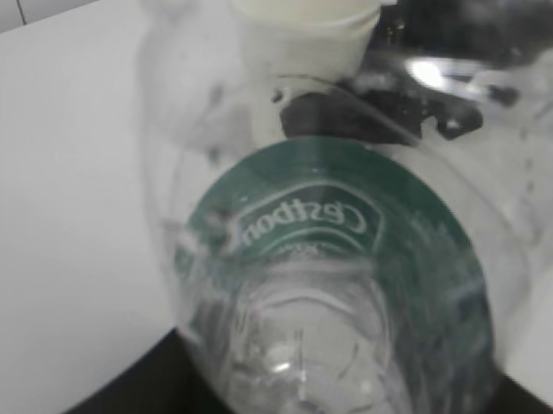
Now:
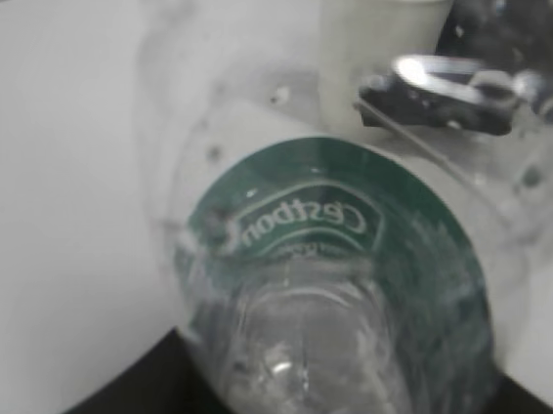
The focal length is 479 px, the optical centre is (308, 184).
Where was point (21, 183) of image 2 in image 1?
out of view
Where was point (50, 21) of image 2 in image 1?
out of view
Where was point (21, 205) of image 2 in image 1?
out of view
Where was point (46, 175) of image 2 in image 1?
out of view
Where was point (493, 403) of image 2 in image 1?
on the gripper
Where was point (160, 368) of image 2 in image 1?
on the gripper
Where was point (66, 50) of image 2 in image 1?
out of view
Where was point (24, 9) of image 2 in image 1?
out of view
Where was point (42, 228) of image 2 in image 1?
out of view
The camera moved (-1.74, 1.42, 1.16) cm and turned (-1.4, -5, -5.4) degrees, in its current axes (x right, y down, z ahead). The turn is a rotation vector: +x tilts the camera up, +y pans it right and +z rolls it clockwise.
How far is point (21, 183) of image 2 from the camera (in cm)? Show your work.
Same point in image 1: out of view, so can't triangulate
Estimated depth: about 21.1 cm
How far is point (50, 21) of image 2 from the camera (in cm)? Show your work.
Same point in image 1: out of view, so can't triangulate
Estimated depth: about 35.3 cm
